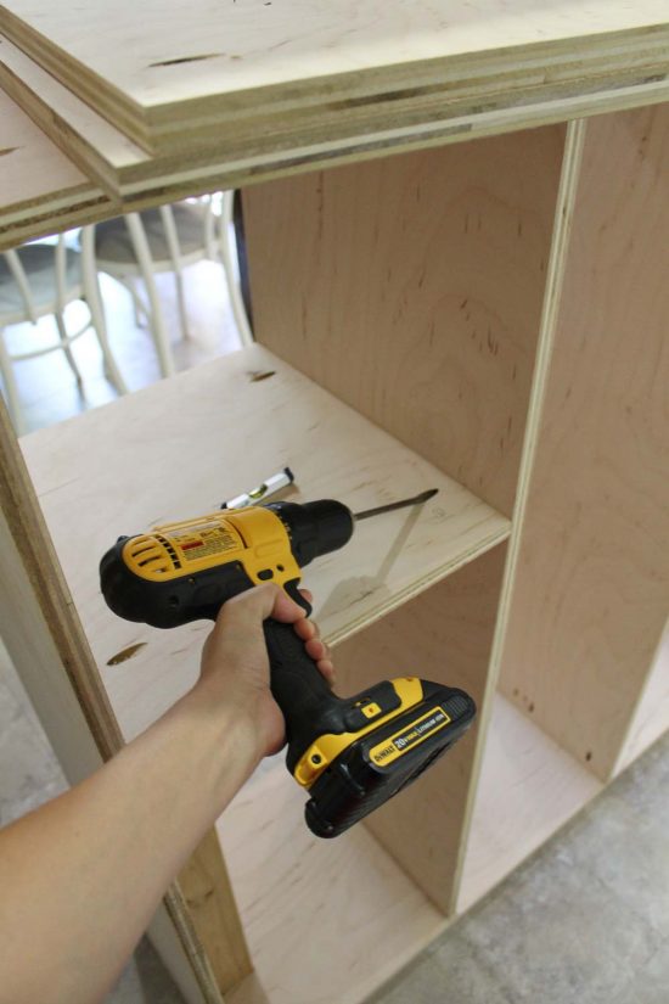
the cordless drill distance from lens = 62.6 cm
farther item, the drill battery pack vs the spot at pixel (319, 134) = The drill battery pack
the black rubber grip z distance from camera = 63.2 cm
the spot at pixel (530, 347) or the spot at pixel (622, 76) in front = The spot at pixel (622, 76)
